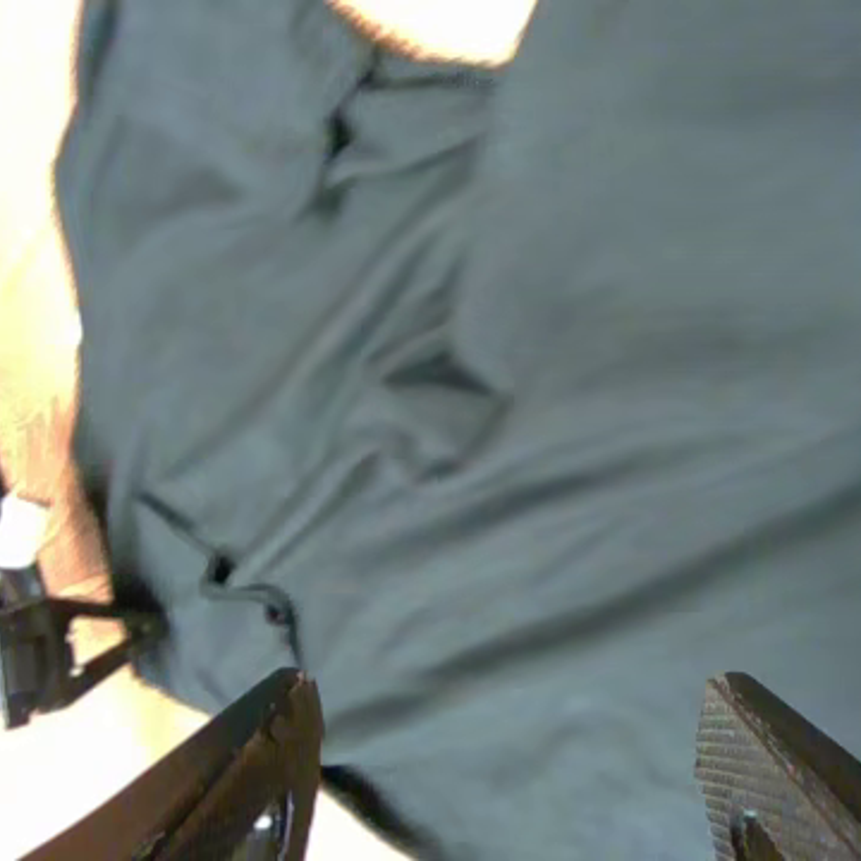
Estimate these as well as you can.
Please find the distance between the cloth located at 754,359 and the gripper's fingertips. (in m)
0.168
